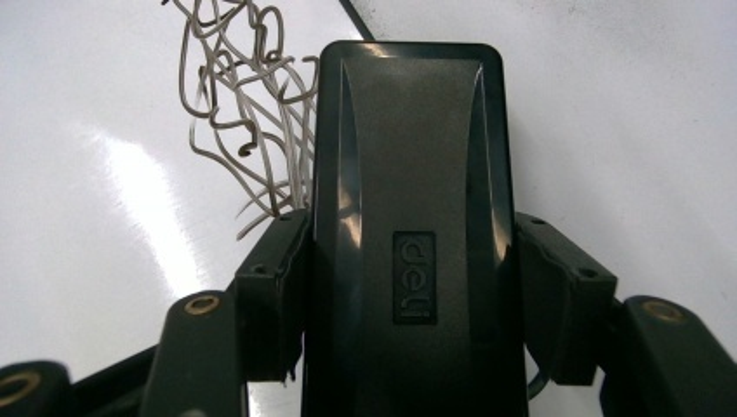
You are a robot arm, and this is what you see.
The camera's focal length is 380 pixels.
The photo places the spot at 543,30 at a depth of 6 inches.
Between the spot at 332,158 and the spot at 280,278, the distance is 1 inch.
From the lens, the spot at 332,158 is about 3 inches away.
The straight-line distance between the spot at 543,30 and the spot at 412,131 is 4 inches.
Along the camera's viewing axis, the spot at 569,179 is 5 inches out.
